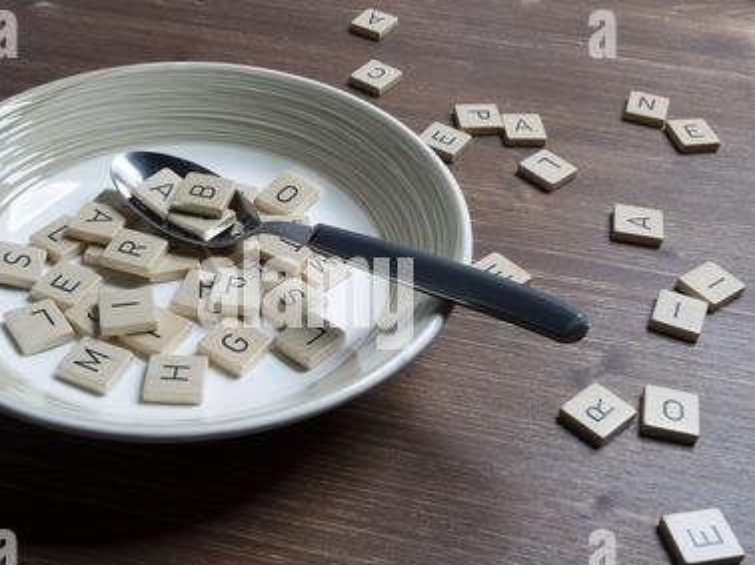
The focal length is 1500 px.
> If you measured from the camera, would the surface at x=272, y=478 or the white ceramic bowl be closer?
The surface at x=272, y=478
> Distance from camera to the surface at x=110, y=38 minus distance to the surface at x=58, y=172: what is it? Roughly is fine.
Roughly 12 cm
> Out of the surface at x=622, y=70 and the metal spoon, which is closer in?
The metal spoon
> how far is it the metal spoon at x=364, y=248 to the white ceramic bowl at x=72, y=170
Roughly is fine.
Roughly 14 cm
